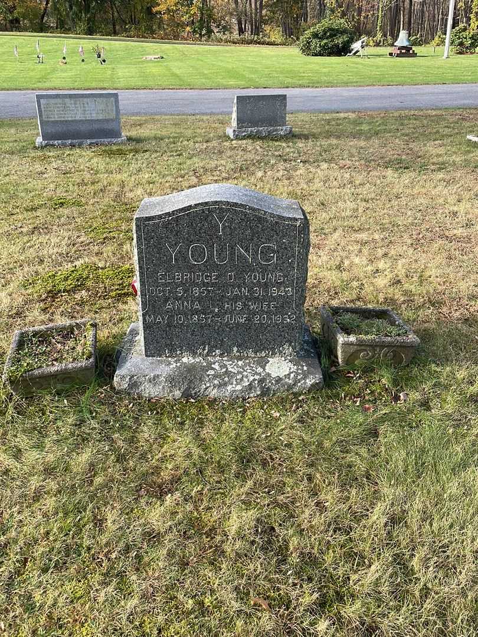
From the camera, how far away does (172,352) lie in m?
3.67

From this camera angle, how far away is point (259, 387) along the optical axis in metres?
3.47

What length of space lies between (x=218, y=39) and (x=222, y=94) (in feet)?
133

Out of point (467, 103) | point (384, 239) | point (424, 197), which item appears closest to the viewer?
point (384, 239)

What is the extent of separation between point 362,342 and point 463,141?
10131mm

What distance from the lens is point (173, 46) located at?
41.9m

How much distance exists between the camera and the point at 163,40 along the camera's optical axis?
168 feet

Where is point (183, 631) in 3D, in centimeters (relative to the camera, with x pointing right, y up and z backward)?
(-24, -133, -207)

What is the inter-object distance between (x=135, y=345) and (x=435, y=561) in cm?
249

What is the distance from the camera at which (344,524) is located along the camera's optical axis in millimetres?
2523

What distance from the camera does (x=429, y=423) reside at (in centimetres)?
318

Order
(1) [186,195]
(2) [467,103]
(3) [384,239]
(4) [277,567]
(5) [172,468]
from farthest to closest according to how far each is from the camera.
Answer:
(2) [467,103]
(3) [384,239]
(1) [186,195]
(5) [172,468]
(4) [277,567]

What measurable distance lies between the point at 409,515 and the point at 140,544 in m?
1.39

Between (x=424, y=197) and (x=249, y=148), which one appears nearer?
(x=424, y=197)

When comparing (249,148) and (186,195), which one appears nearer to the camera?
(186,195)

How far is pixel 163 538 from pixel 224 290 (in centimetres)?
168

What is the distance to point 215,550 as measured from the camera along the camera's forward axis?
2400mm

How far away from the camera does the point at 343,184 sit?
337 inches

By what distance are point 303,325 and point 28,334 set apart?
2185 mm

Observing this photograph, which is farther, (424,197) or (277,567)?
(424,197)

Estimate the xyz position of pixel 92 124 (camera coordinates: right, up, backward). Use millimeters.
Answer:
(-3418, 4532, -11312)

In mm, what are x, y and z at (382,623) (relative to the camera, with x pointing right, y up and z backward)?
(614, -1311, -2084)

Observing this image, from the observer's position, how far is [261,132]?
12.1 meters
